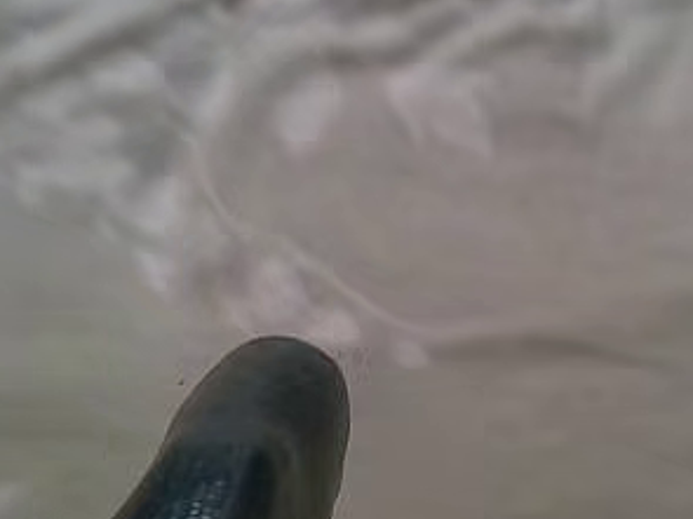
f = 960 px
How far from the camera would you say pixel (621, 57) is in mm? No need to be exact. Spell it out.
Three hundred twenty-four millimetres.
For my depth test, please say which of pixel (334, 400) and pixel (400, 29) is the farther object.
Pixel (400, 29).
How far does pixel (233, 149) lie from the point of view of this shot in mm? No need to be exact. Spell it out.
Three hundred twelve millimetres.
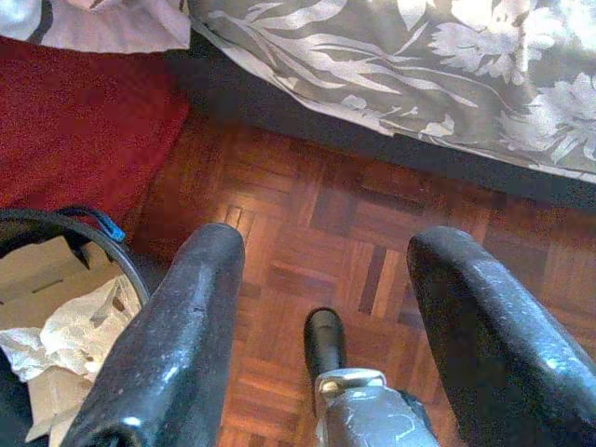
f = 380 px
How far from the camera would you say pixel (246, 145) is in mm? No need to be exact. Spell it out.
Seven hundred thirteen millimetres.
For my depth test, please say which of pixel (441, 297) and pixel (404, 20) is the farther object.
Pixel (404, 20).
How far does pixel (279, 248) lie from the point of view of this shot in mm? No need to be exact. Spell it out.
Six hundred ninety-five millimetres.
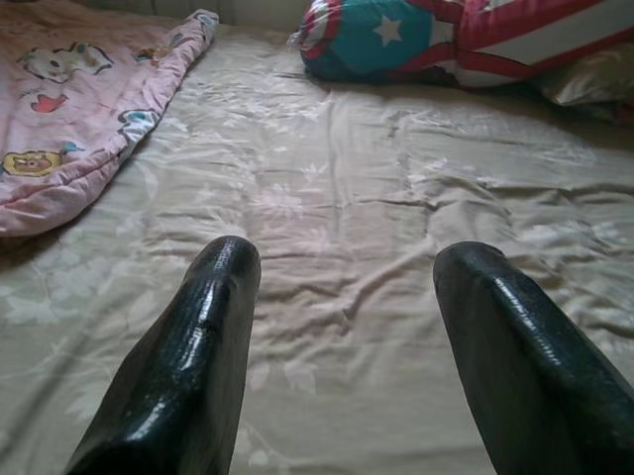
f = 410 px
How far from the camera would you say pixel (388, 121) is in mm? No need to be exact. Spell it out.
Eight hundred ninety-three millimetres.
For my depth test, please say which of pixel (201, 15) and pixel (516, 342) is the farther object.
Pixel (201, 15).
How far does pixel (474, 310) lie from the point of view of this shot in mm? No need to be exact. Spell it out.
Eighty-two millimetres.
